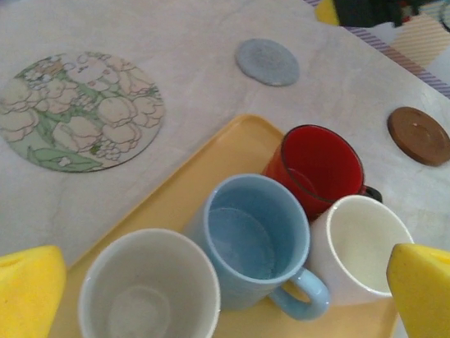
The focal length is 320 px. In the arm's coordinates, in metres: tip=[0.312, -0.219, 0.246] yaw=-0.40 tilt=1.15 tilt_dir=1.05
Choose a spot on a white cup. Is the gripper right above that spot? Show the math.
White cup: pixel (148, 288)
Spot straight below the gripper: below the image
Gap right in the image: about -0.013 m
Gap up in the image: about 0.044 m
Image right, in the arm's axes = (cos(yaw), sin(yaw)) = (cos(-0.40), sin(-0.40)) = (0.921, -0.389)
Image up, in the arm's axes = (-sin(yaw), cos(yaw)) = (0.389, 0.921)
Move = gap right * image right + gap up * image up = -0.013 * (0.921, -0.389) + 0.044 * (0.389, 0.921) = (0.005, 0.046) m
Target = tip + move = (0.312, -0.219) + (0.005, 0.046) = (0.317, -0.173) m
Distance to move = sqrt(0.005^2 + 0.046^2) = 0.046 m
Lined up (within 0.02 m)? 0.046 >= 0.02, so no
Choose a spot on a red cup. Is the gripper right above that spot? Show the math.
Red cup: pixel (319, 164)
Spot straight below the gripper: below the image
Gap right in the image: about 0.157 m
Gap up in the image: about 0.180 m
Image right, in the arm's axes = (cos(yaw), sin(yaw)) = (cos(-0.40), sin(-0.40)) = (0.921, -0.389)
Image up, in the arm's axes = (-sin(yaw), cos(yaw)) = (0.389, 0.921)
Move = gap right * image right + gap up * image up = 0.157 * (0.921, -0.389) + 0.180 * (0.389, 0.921) = (0.215, 0.105) m
Target = tip + move = (0.312, -0.219) + (0.215, 0.105) = (0.527, -0.114) m
Distance to move = sqrt(0.215^2 + 0.105^2) = 0.239 m
Lined up (within 0.02 m)? 0.239 >= 0.02, so no
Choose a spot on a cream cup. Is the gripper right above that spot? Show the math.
Cream cup: pixel (366, 245)
Spot straight below the gripper: below the image
Gap right in the image: about 0.181 m
Gap up in the image: about 0.082 m
Image right, in the arm's axes = (cos(yaw), sin(yaw)) = (cos(-0.40), sin(-0.40)) = (0.921, -0.389)
Image up, in the arm's axes = (-sin(yaw), cos(yaw)) = (0.389, 0.921)
Move = gap right * image right + gap up * image up = 0.181 * (0.921, -0.389) + 0.082 * (0.389, 0.921) = (0.199, 0.005) m
Target = tip + move = (0.312, -0.219) + (0.199, 0.005) = (0.511, -0.214) m
Distance to move = sqrt(0.199^2 + 0.005^2) = 0.199 m
Lined up (within 0.02 m)? 0.199 >= 0.02, so no
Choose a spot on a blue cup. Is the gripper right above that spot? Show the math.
Blue cup: pixel (257, 235)
Spot straight below the gripper: below the image
Gap right in the image: about 0.090 m
Gap up in the image: about 0.103 m
Image right, in the arm's axes = (cos(yaw), sin(yaw)) = (cos(-0.40), sin(-0.40)) = (0.921, -0.389)
Image up, in the arm's axes = (-sin(yaw), cos(yaw)) = (0.389, 0.921)
Move = gap right * image right + gap up * image up = 0.090 * (0.921, -0.389) + 0.103 * (0.389, 0.921) = (0.123, 0.060) m
Target = tip + move = (0.312, -0.219) + (0.123, 0.060) = (0.435, -0.159) m
Distance to move = sqrt(0.123^2 + 0.060^2) = 0.137 m
Lined up (within 0.02 m)? 0.137 >= 0.02, so no
